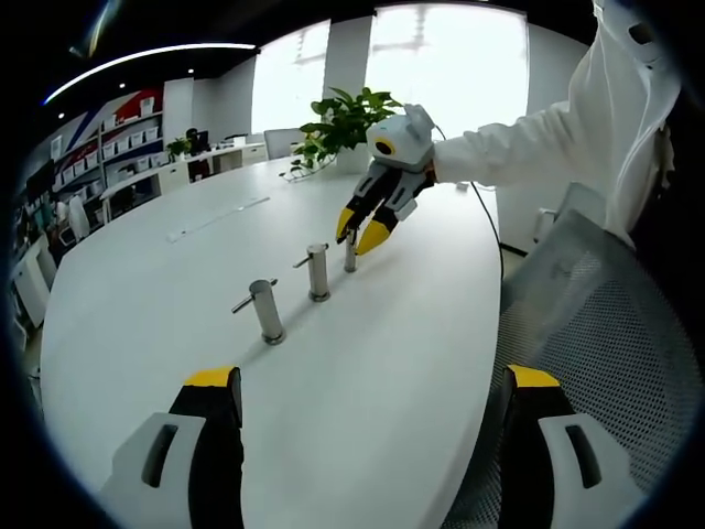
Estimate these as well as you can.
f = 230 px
Point [469, 110] is at a depth of 1812 mm.
Point [333, 270] sits 319 mm from the camera.
The estimated depth of point [461, 172] from the camera is 302 mm.
Point [284, 378] lies at roughly 180 mm from the camera.
In camera coordinates, point [411, 432] has a depth of 147 mm.
Point [492, 321] and point [333, 270] sit about 222 mm from each other.
